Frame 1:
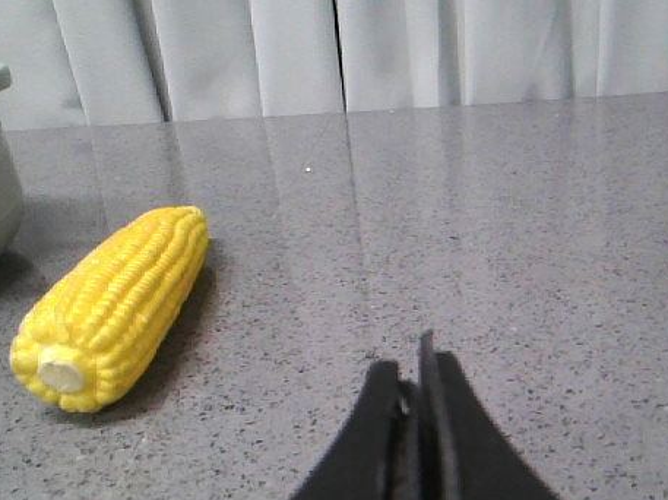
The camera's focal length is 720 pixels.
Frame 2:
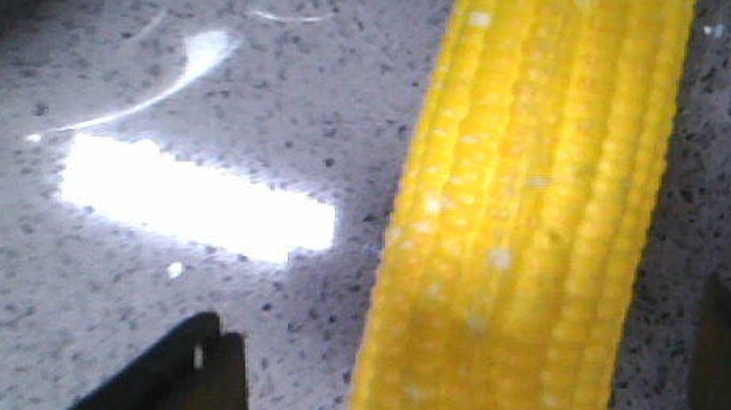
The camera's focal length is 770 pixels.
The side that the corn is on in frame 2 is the right.
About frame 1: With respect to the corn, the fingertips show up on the right side of the frame.
